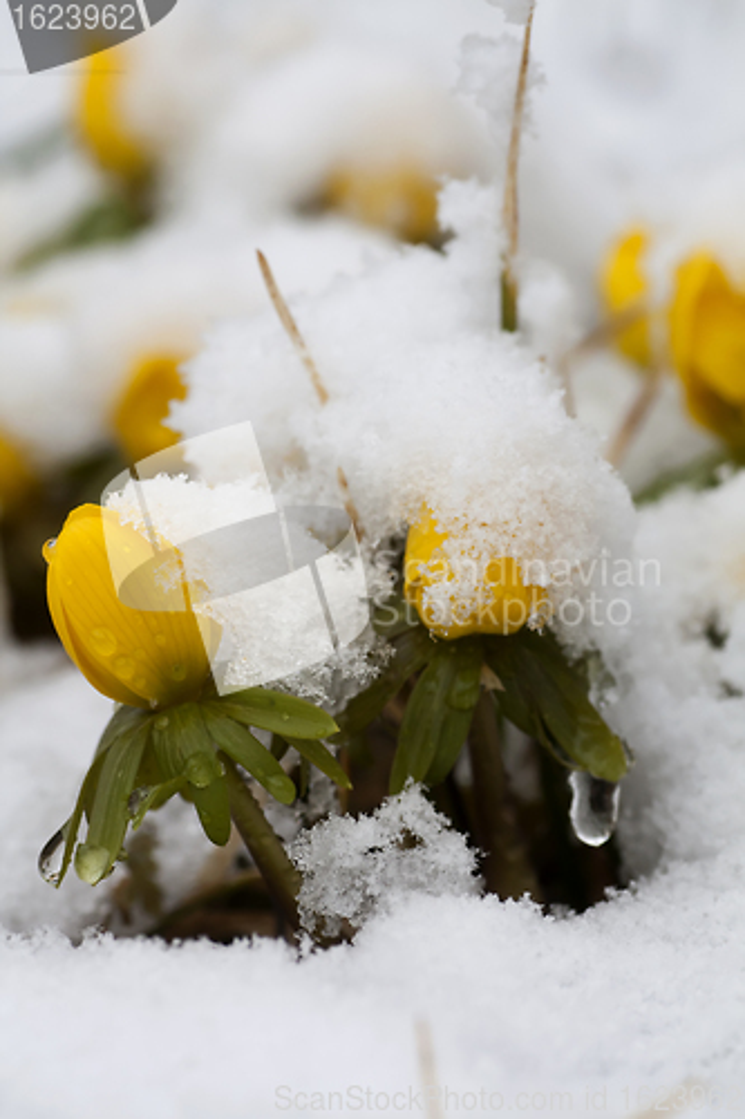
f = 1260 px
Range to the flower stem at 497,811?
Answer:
154 mm
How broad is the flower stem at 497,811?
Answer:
4 mm
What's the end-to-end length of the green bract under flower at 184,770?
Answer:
32 mm
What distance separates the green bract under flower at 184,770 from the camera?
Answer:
128 mm
